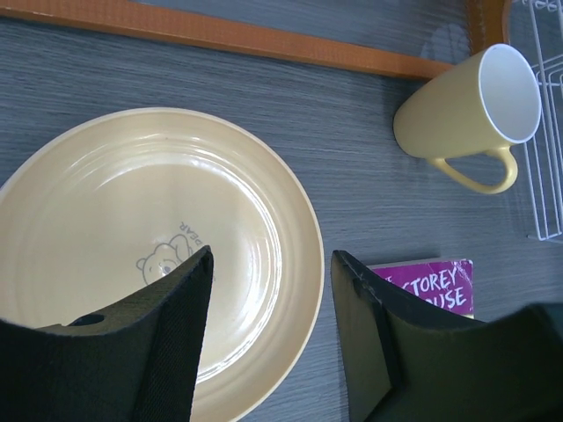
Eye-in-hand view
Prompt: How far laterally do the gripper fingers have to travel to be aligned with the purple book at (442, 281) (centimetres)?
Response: Right 15.6 centimetres

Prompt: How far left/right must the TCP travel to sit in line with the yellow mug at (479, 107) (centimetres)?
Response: Right 15.2 centimetres

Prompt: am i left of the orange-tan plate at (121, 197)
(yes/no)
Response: No

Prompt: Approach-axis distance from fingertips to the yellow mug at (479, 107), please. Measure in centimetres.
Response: About 14.1 centimetres

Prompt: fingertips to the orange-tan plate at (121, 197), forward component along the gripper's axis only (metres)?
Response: About 0.064 metres

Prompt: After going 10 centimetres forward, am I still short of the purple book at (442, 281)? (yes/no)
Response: No

